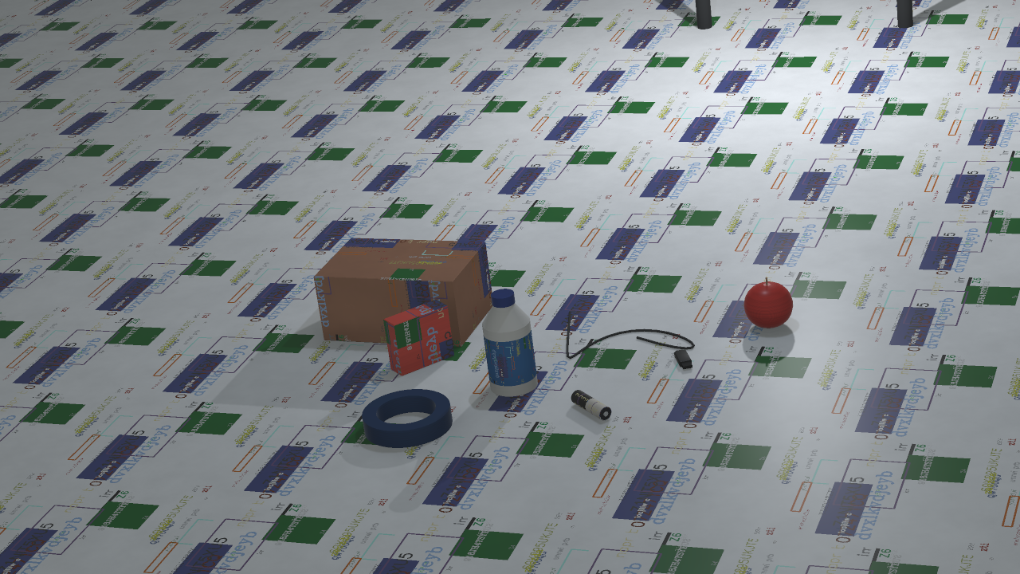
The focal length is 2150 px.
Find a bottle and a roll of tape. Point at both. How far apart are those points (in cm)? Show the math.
Bottle: pixel (508, 347), depth ≈ 274.7 cm
Roll of tape: pixel (411, 430), depth ≈ 267.3 cm
Difference in the image plane ≈ 15.7 cm
Depth difference = 274.7 - 267.3 = 7.4 cm
Distance = sqrt(difference in the image plane^2 + depth difference^2) = sqrt(15.7^2 + 7.4^2) = 17.4 cm
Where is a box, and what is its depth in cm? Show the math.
Location: (418, 337)
Opposite edges: (388, 349), (449, 326)
Apparent span = sqrt((449 - 388)^2 + (349 - 326)^2) = 65 px
Real span ≈ 9.0 cm
Depth = focal length * real span / apparent span = 2150 * 9.0 / 65 = 297.7 cm
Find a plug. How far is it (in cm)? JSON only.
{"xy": [683, 359], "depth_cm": 280.0}
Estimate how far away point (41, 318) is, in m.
3.184
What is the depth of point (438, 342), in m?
2.884
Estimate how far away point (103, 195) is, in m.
3.628
